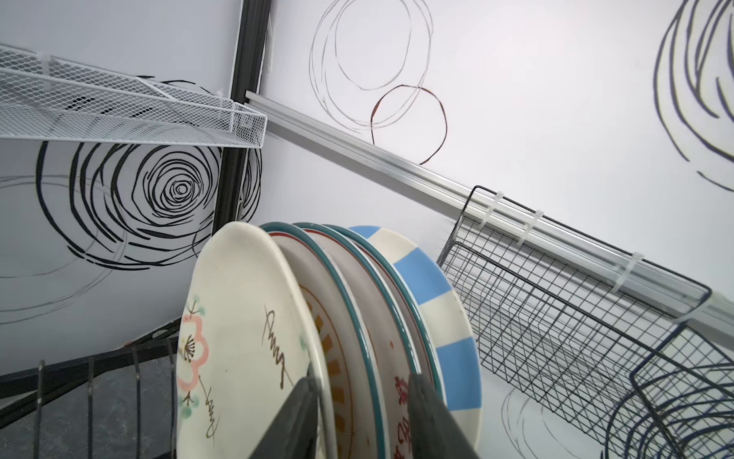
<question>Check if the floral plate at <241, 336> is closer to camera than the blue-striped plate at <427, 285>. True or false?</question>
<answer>true</answer>
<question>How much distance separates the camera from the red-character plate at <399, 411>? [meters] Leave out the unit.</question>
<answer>0.118</answer>
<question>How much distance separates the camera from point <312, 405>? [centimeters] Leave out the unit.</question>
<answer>8.2</answer>
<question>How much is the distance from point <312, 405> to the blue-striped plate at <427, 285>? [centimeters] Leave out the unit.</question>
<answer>11.9</answer>
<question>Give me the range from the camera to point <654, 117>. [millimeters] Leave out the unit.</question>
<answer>309</answer>
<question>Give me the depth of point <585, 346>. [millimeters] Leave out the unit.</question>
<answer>361</answer>
